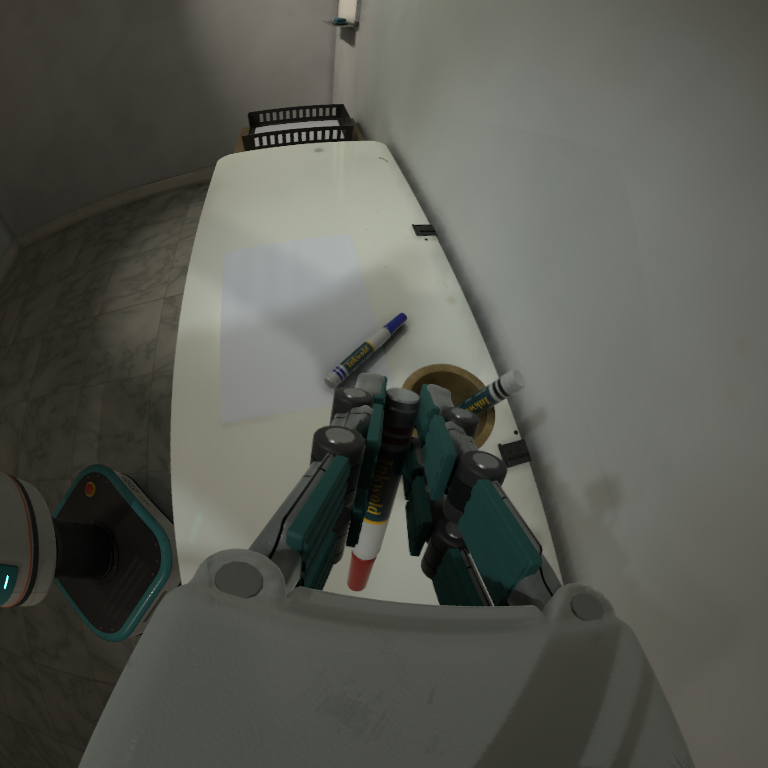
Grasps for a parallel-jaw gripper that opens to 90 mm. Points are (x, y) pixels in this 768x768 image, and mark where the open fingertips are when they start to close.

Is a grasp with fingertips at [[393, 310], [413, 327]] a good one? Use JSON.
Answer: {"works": false, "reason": "off_balance"}

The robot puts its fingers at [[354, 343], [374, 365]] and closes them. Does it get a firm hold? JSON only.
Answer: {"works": true}

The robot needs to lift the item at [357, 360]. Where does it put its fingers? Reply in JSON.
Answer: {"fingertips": [[357, 341], [379, 359]]}

